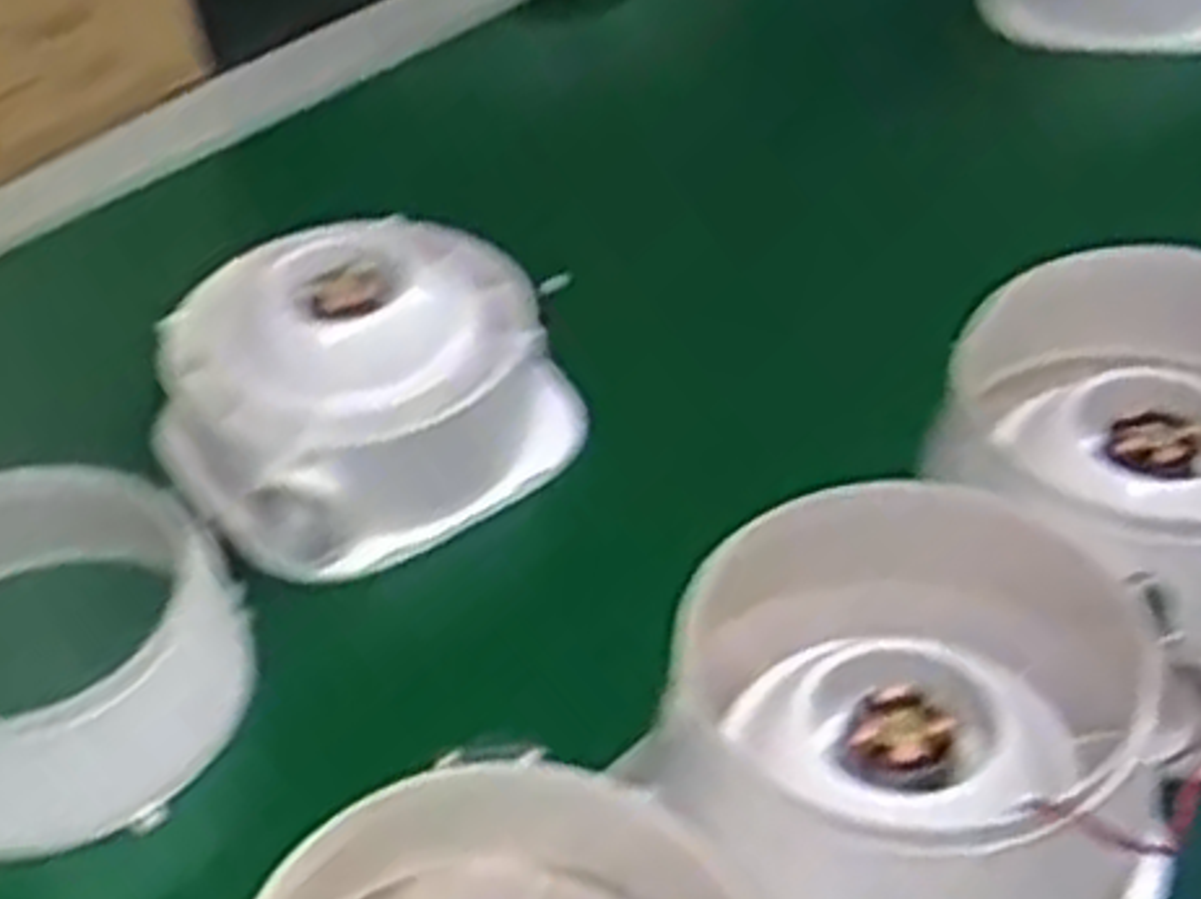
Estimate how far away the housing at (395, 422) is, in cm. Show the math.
Endpoints: (169, 478), (538, 294)
Physical size ≈ 15.1 cm
Apparent size = √((538 − 169)² + (478 − 294)²) = 412 px
Focal length ≈ 1670 px
Distance = focal length × physical size / apparent size = 1670 × 15.1 / 412 = 61.2 cm
